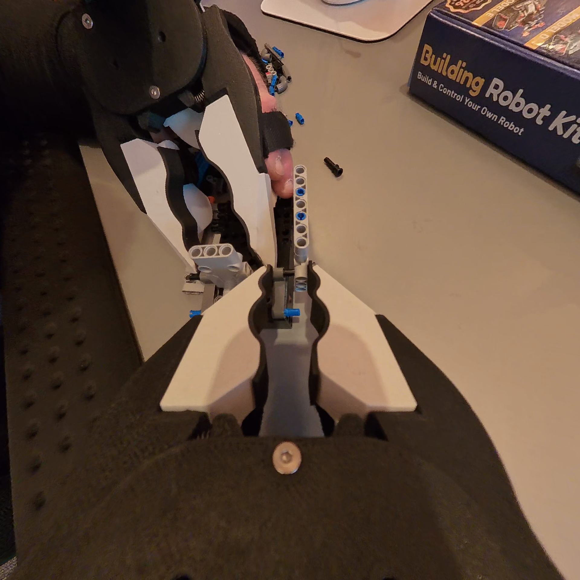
**Camera distance of the point at x=561, y=347?
Options: 14.7 cm | 31.3 cm**
14.7 cm

**Let me know the depth of the point at x=243, y=93.
Options: 12.3 cm | 26.8 cm | 58.3 cm**
12.3 cm

**From the camera, how far is the point at x=269, y=398?
Options: 28.8 cm | 86.9 cm | 50.1 cm | 16.6 cm**
16.6 cm

**How far from the camera would you say the point at x=5, y=571 is?
Options: 11.6 cm | 52.1 cm | 24.5 cm | 5.4 cm**
24.5 cm

